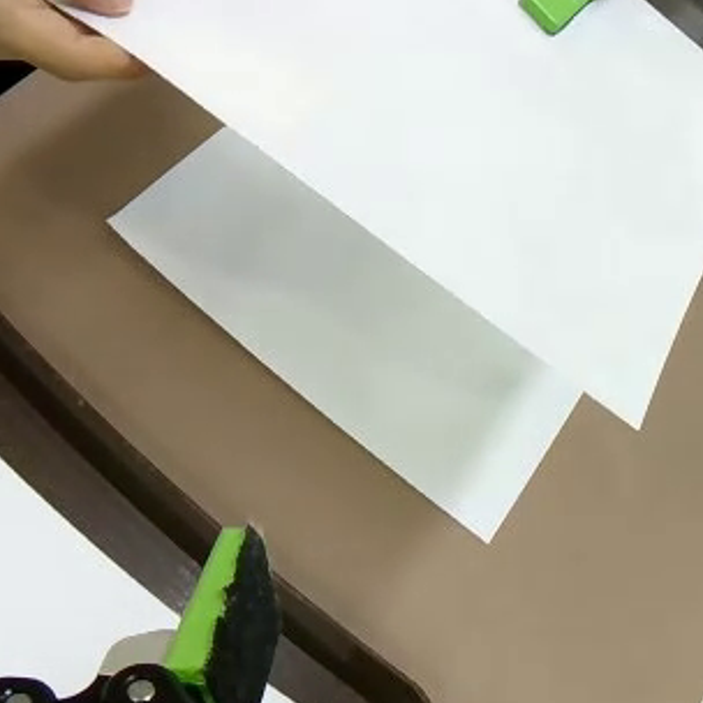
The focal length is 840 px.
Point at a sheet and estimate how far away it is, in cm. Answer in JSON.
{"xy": [431, 389], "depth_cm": 50.8}
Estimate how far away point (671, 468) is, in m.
0.552
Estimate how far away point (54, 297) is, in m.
0.436
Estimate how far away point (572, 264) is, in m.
0.390
